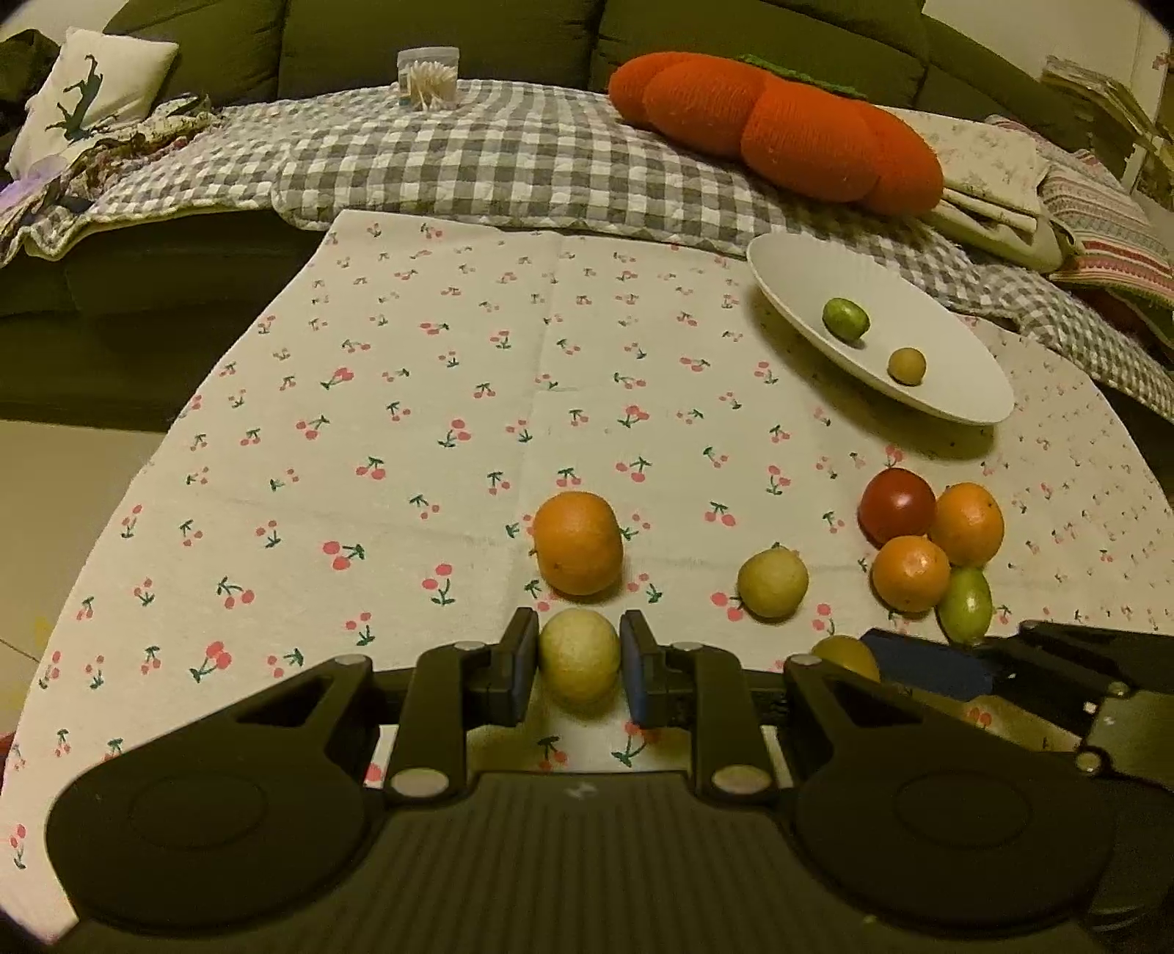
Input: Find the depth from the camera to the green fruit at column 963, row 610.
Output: roughly 189 millimeters
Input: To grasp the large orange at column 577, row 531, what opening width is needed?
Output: roughly 29 millimeters
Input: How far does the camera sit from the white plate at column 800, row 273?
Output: roughly 354 millimeters
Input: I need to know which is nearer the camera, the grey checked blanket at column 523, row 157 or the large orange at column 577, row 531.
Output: the large orange
